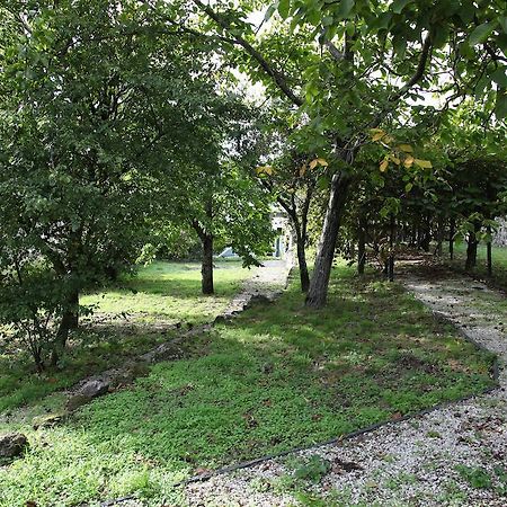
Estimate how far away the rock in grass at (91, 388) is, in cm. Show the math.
Edges: (78, 394), (109, 383)
True span: about 33.3 cm
Span in pixels = sqrt((109 - 78)^2 + (394 - 383)^2) = 33 px
Focal length: about 490 px
Depth = focal length * true span / span in pixels = 490 * 33.3 / 33 = 494.5 cm
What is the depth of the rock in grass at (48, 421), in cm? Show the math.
Edges: (32, 427), (65, 416)
True span: about 31.6 cm
Span in pixels = sqrt((65 - 32)^2 + (427 - 416)^2) = 35 px
Depth = focal length * true span / span in pixels = 490 * 31.6 / 35 = 442.4 cm
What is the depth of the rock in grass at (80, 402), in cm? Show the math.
Edges: (66, 410), (89, 397)
True span: about 26.4 cm
Span in pixels = sqrt((89 - 66)^2 + (410 - 397)^2) = 26 px
Depth = focal length * true span / span in pixels = 490 * 26.4 / 26 = 497.5 cm
